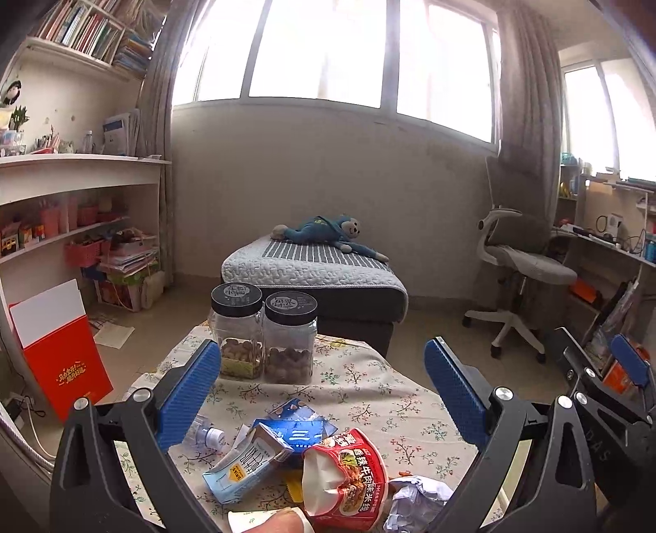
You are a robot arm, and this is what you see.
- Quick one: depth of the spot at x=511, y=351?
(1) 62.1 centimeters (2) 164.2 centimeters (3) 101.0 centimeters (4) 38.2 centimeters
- 3
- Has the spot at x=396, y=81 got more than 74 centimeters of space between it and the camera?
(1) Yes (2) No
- 1
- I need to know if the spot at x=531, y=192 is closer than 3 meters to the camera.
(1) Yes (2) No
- 1
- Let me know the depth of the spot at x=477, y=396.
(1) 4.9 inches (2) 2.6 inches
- 2
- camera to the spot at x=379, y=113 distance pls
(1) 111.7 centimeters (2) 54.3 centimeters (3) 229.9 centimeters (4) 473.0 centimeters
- 1
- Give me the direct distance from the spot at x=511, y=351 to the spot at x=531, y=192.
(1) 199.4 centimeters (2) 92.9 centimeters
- 2
